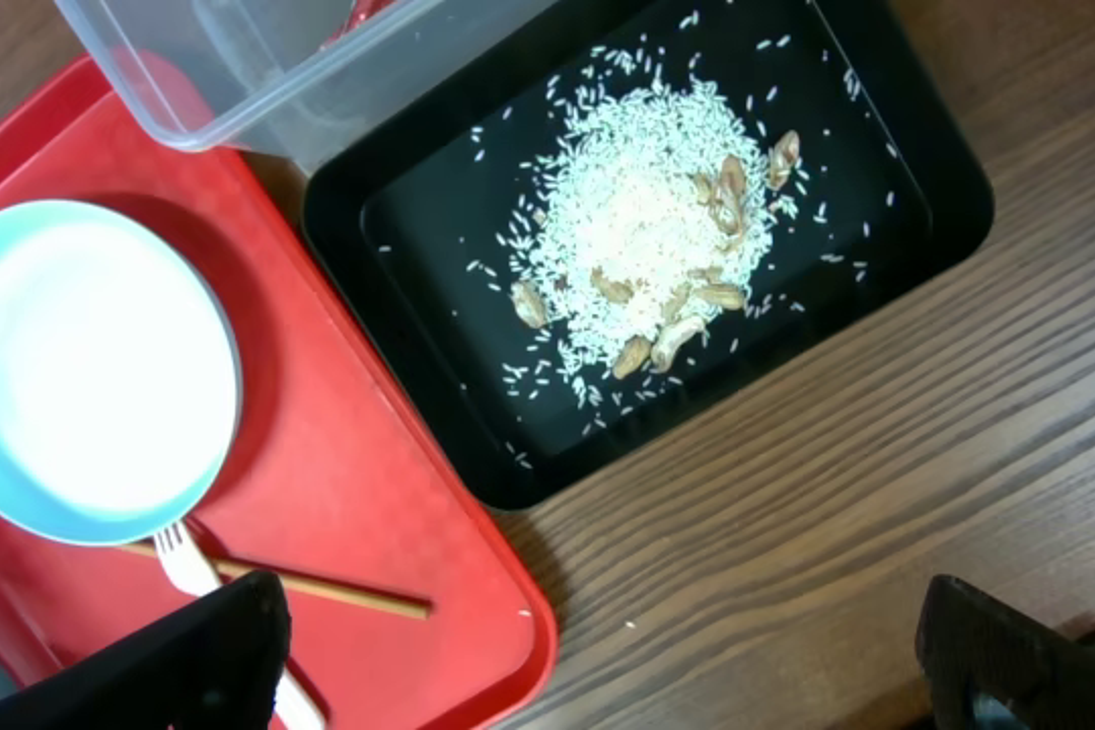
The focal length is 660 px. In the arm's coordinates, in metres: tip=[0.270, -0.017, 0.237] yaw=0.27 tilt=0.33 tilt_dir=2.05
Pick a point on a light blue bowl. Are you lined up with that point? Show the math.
Light blue bowl: at (21, 262)
Spot straight below the gripper: (637, 379)
Offset right in the picture ~ -0.336 m
Offset up in the picture ~ 0.060 m
Picture right, in the arm's axes = (cos(yaw), sin(yaw)) = (cos(0.27), sin(0.27)) = (0.964, 0.267)
Picture up, in the arm's axes = (-sin(yaw), cos(yaw)) = (-0.267, 0.964)
Move = offset right * picture right + offset up * picture up = -0.336 * (0.964, 0.267) + 0.060 * (-0.267, 0.964) = (-0.340, -0.032) m
Target = tip + move = (0.270, -0.017) + (-0.340, -0.032) = (-0.070, -0.049) m
Distance to move = sqrt((-0.340)**2 + (-0.032)**2) = 0.342 m
Lined up (within 0.02 m)? 0.342 >= 0.02, so no
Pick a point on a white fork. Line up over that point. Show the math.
White fork: at (191, 574)
Spot straight below the gripper: (637, 379)
Offset right in the picture ~ -0.249 m
Offset up in the picture ~ -0.114 m
Picture right, in the arm's axes = (cos(yaw), sin(yaw)) = (cos(0.27), sin(0.27)) = (0.964, 0.267)
Picture up, in the arm's axes = (-sin(yaw), cos(yaw)) = (-0.267, 0.964)
Move = offset right * picture right + offset up * picture up = -0.249 * (0.964, 0.267) + (-0.114) * (-0.267, 0.964) = (-0.210, -0.176) m
Target = tip + move = (0.270, -0.017) + (-0.210, -0.176) = (0.060, -0.193) m
Distance to move = sqrt((-0.210)**2 + (-0.176)**2) = 0.274 m
Lined up before moving (within 0.02 m)? 0.274 >= 0.02, so no
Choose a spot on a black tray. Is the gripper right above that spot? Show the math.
Black tray: at (402, 195)
Spot straight below the gripper: (637, 379)
Offset right in the picture ~ -0.122 m
Offset up in the picture ~ 0.094 m
Picture right, in the arm's axes = (cos(yaw), sin(yaw)) = (cos(0.27), sin(0.27)) = (0.964, 0.267)
Picture up, in the arm's axes = (-sin(yaw), cos(yaw)) = (-0.267, 0.964)
Move = offset right * picture right + offset up * picture up = -0.122 * (0.964, 0.267) + 0.094 * (-0.267, 0.964) = (-0.143, 0.058) m
Target = tip + move = (0.270, -0.017) + (-0.143, 0.058) = (0.127, 0.041) m
Distance to move = sqrt((-0.143)**2 + 0.058**2) = 0.154 m
Lined up (within 0.02 m)? 0.154 >= 0.02, so no
